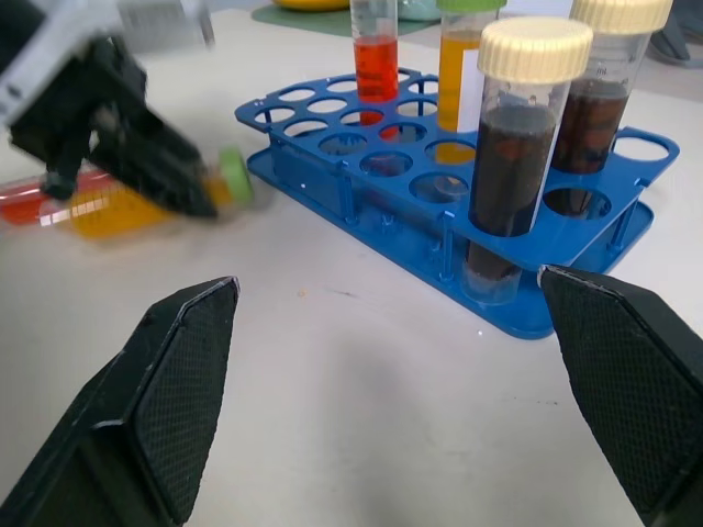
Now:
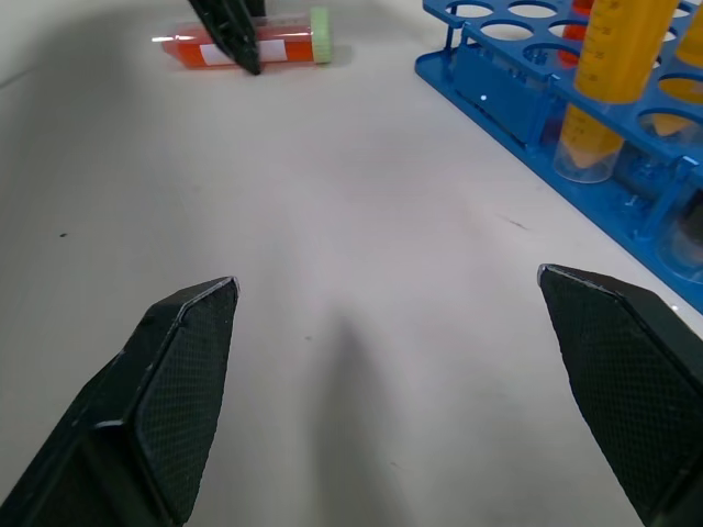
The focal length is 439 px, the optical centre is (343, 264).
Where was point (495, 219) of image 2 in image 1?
[329, 292]
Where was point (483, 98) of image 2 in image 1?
[303, 186]
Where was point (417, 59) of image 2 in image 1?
[248, 159]
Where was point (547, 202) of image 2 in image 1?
[372, 265]
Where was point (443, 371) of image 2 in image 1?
[291, 453]
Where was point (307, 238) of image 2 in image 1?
hidden
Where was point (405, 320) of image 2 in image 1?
[254, 413]
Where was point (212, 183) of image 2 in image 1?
[58, 328]
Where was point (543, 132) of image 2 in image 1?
[357, 204]
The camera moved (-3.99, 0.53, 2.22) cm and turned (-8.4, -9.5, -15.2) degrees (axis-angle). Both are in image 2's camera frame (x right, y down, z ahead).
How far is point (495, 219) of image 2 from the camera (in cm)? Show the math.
In image 1: (329, 292)
Lens distortion: small
With the camera's turn undone = (329, 292) rotated by (8.4, 9.5, 15.2) degrees = (403, 233)
Disparity in x = 403 - 495 = -92 px
Pixels from centre = 403 - 343 = 60 px
Depth = (focal length × move right - pixels from centre × move ahead) / disparity = (439 × (-3.99) - 60 × 2.22) / (-92) = (-1751.61 - 133.2) / (-92) = -1884.81 / (-92) = 20.5 cm
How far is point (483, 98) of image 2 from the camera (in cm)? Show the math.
In image 1: (303, 186)
Lens distortion: small
With the camera's turn undone = (303, 186) rotated by (8.4, 9.5, 15.2) degrees = (407, 119)
Disparity in x = 407 - 483 = -76 px
Pixels from centre = 407 - 343 = 64 px
Depth = (focal length × move right - pixels from centre × move ahead) / disparity = (439 × (-3.99) - 64 × 2.22) / (-76) = (-1751.61 - 142.08) / (-76) = -1893.69 / (-76) = 24.9 cm
